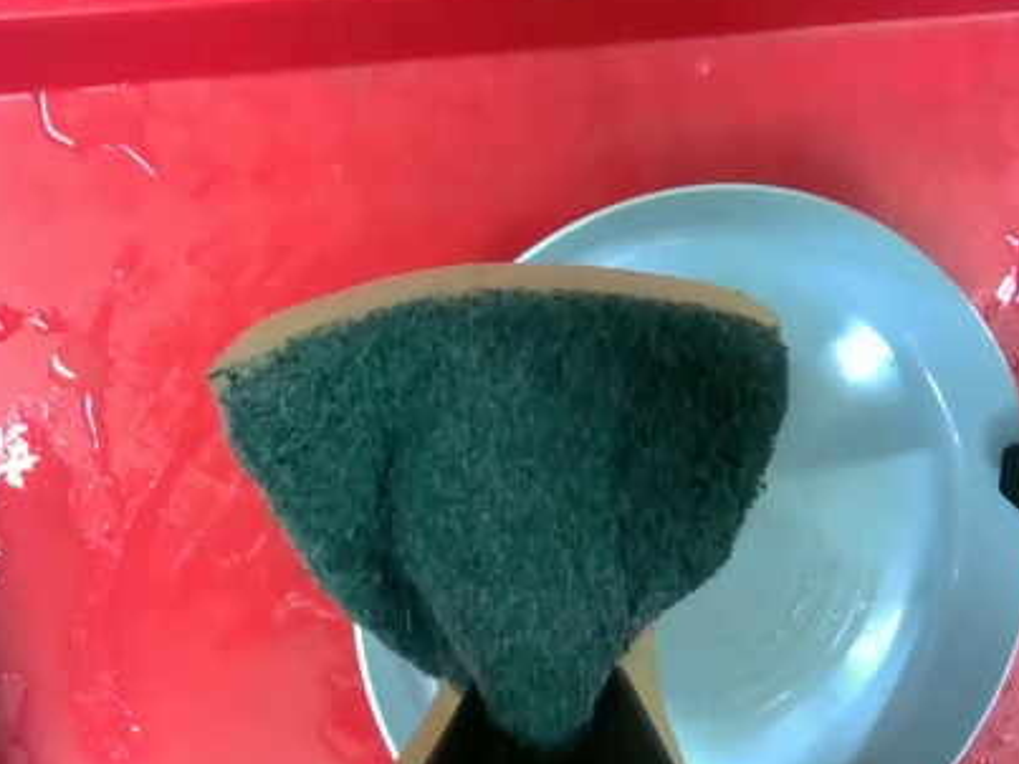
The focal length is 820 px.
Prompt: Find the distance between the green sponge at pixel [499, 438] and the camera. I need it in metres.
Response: 0.075 m

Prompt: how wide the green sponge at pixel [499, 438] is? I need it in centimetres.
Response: 4.2 cm

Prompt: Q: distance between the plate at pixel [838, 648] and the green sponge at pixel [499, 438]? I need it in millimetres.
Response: 193 mm

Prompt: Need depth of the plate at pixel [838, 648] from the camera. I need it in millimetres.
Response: 235 mm

